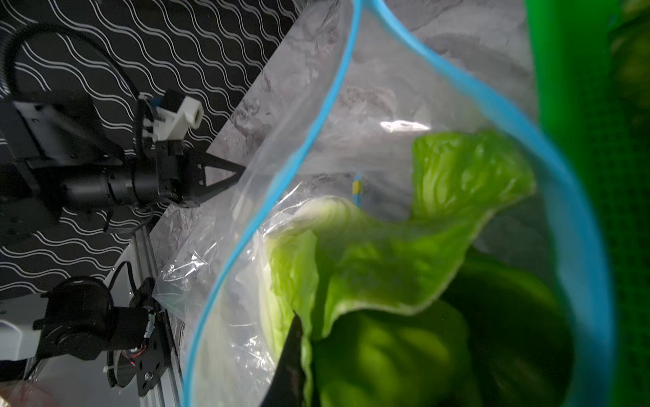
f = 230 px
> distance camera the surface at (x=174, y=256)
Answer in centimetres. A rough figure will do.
Looks like 48 cm.
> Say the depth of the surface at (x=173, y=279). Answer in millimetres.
449 mm.
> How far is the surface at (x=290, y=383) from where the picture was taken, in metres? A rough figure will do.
Looks like 0.06 m.
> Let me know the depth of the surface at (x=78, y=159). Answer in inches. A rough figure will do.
I'd say 10 in.
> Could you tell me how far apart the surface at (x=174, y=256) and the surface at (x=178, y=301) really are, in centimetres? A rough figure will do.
Just about 10 cm.
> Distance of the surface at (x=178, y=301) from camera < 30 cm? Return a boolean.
false
